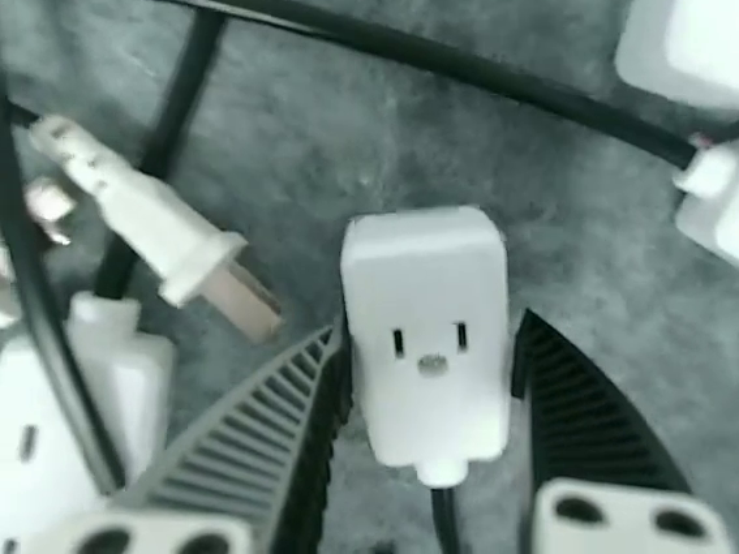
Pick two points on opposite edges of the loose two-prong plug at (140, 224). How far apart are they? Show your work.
True size: about 5.2 cm
Opposite edges: (62, 170), (281, 322)
Size in pixels = sqrt((281 - 62)^2 + (322 - 170)^2) = 267 px
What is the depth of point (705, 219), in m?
0.12
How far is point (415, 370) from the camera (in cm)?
10.9
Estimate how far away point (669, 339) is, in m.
0.14
